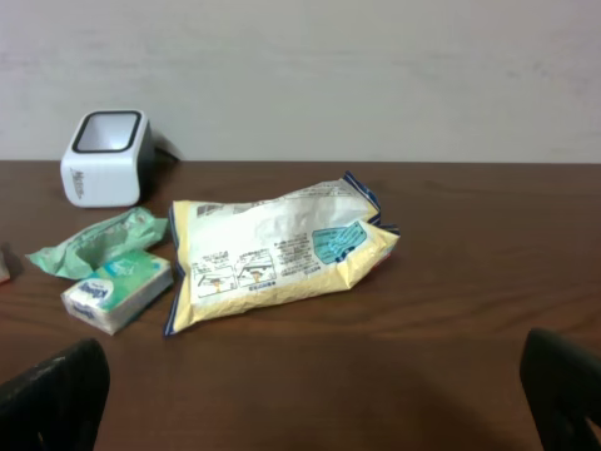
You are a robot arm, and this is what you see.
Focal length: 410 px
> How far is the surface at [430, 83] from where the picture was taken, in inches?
21.2 in
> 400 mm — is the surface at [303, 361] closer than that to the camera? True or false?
true
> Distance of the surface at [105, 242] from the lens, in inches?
15.0 in
